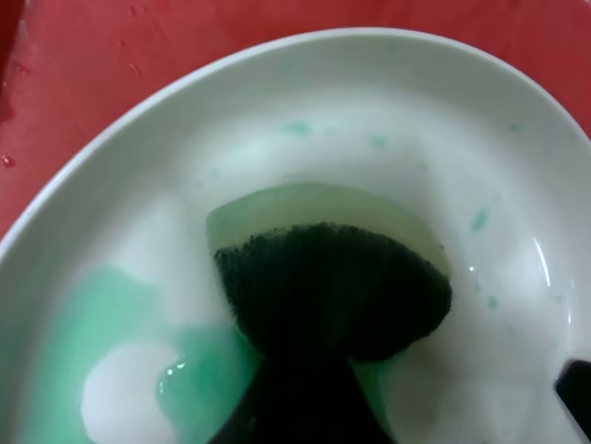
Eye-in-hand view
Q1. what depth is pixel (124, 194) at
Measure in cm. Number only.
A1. 9.1

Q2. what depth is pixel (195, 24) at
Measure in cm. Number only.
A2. 9.1

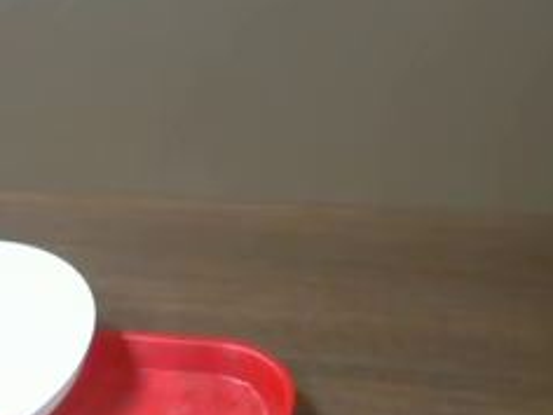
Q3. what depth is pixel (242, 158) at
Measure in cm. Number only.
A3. 62.2

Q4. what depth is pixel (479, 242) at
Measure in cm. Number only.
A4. 56.9

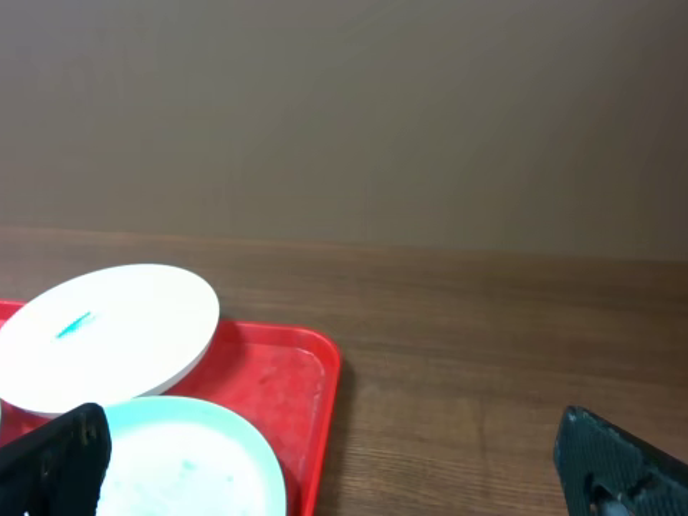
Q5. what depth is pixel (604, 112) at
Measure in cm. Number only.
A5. 52.4

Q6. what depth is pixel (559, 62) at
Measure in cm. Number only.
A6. 50.6

